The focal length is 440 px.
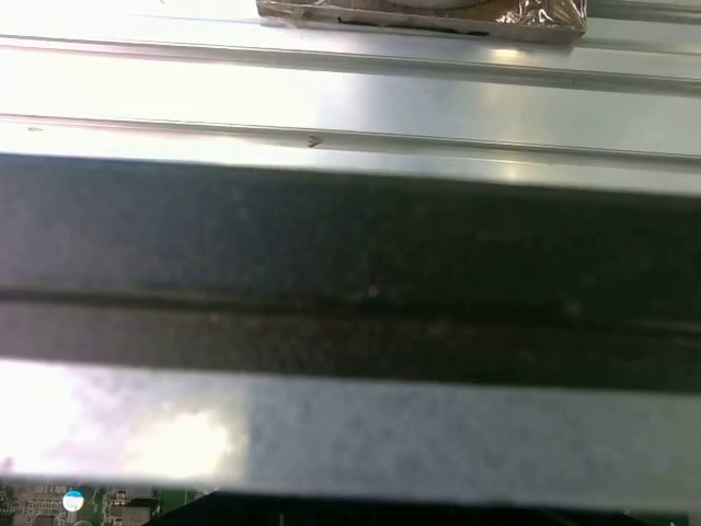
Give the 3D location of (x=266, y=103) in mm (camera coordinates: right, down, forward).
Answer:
(-39, -80, 210)

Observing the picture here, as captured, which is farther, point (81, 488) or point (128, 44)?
point (128, 44)

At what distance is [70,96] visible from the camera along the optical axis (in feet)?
0.680

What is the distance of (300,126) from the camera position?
0.210 metres

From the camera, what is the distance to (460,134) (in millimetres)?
210

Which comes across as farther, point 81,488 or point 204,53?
point 204,53

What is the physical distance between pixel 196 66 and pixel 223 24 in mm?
25

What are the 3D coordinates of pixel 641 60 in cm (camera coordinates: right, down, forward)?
(14.7, -10.4, 21.6)

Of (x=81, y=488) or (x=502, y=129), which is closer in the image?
(x=81, y=488)

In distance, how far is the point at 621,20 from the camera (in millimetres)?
218

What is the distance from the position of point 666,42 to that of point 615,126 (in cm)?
5.4

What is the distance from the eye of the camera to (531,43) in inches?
8.42

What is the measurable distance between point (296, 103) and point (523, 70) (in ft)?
0.372

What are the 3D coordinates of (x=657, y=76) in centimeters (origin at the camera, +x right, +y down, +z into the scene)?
(15.5, -9.6, 21.5)

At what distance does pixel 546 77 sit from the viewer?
0.214 meters

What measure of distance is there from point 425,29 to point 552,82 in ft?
0.224

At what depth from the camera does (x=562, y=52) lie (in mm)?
215

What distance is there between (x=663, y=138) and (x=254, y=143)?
0.200 meters

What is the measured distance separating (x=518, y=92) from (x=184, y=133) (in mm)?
165

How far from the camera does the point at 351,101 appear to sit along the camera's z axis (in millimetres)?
211

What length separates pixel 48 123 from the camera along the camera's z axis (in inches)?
8.12
